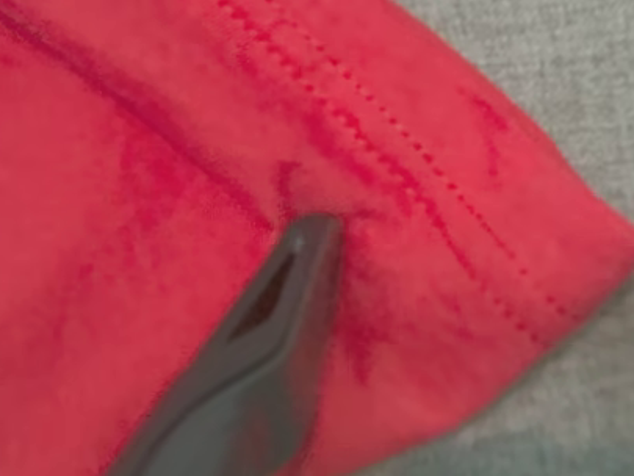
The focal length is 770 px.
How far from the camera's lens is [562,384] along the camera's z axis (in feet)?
0.312

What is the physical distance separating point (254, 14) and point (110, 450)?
6.0 centimetres

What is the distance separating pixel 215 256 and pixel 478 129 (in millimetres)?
39

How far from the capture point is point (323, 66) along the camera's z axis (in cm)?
10.5

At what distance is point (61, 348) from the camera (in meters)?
0.112

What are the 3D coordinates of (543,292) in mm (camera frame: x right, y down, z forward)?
(28, 7, 94)

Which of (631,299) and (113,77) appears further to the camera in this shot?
(113,77)

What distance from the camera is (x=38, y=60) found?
0.123 meters

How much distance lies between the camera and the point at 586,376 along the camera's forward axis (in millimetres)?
94

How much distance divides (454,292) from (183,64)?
49mm

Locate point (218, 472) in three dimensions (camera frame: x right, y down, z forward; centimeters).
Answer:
(-0.9, 2.1, 7.5)

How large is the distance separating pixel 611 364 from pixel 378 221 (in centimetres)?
3.5

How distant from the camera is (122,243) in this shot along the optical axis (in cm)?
11.3

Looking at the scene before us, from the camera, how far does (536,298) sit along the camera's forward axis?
3.71 inches

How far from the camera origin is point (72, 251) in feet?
0.375

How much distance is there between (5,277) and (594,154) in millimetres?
82

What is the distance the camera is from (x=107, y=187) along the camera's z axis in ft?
0.379

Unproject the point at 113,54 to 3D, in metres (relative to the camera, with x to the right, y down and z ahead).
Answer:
(-0.028, -0.026, 0.114)

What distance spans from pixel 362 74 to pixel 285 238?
0.081ft
